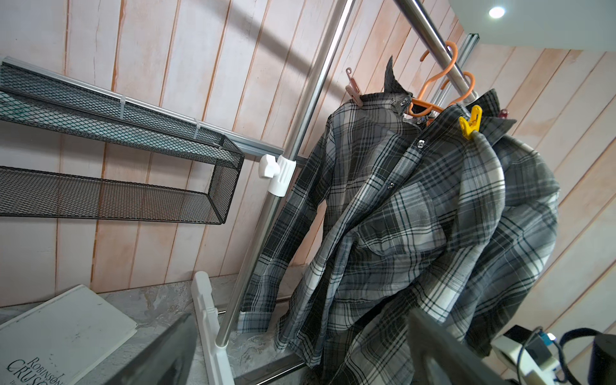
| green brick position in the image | green brick not found |
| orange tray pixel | can't see any orange tray |
